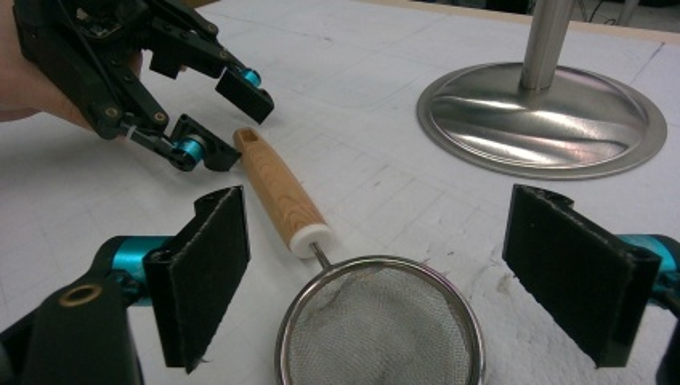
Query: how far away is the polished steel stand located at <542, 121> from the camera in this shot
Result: 20.6 cm.
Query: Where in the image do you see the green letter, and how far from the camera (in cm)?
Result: Green letter not found.
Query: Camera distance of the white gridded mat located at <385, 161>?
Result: 21.3 cm.
